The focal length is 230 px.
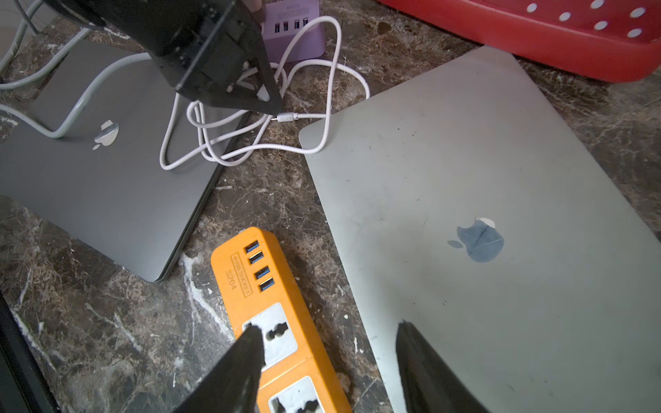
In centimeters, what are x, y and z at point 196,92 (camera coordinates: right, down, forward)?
(-9.1, -7.2, 15.8)

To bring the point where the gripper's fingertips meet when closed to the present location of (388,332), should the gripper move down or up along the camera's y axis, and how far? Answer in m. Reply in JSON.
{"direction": "down", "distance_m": 0.038}

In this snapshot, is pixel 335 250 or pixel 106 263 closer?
pixel 335 250

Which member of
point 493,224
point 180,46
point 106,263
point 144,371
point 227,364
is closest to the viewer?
point 227,364

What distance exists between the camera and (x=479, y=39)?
221 millimetres

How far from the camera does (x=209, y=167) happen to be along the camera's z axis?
0.236 metres

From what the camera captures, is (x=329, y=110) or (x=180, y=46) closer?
(x=180, y=46)

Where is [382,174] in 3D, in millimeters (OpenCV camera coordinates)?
(47, -25, 204)

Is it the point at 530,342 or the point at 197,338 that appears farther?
the point at 197,338

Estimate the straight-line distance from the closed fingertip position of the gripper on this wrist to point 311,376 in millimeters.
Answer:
86

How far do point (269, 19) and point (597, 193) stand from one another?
333 millimetres

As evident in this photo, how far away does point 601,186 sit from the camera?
0.574ft

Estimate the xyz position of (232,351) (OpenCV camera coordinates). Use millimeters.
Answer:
(-32, 45, 76)

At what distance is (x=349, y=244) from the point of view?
0.193 metres

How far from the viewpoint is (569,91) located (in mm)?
212

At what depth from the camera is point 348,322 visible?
0.190 m

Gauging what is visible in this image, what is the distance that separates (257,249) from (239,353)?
0.116 metres

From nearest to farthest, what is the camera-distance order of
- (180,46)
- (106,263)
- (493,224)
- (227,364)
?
1. (227,364)
2. (180,46)
3. (493,224)
4. (106,263)

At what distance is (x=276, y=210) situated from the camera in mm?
226

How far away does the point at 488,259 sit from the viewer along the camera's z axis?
174mm

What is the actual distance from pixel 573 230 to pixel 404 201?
0.122 metres

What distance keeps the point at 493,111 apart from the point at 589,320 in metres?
0.160

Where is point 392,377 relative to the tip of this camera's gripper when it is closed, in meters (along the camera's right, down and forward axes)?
(0.045, 0.064, 0.070)

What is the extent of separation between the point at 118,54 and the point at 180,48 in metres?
0.254

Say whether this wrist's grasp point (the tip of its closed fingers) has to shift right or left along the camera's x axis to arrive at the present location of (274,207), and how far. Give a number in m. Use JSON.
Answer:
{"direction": "left", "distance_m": 0.055}

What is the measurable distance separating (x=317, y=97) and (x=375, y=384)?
10.01 inches

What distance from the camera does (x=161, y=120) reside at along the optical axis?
26.1 centimetres
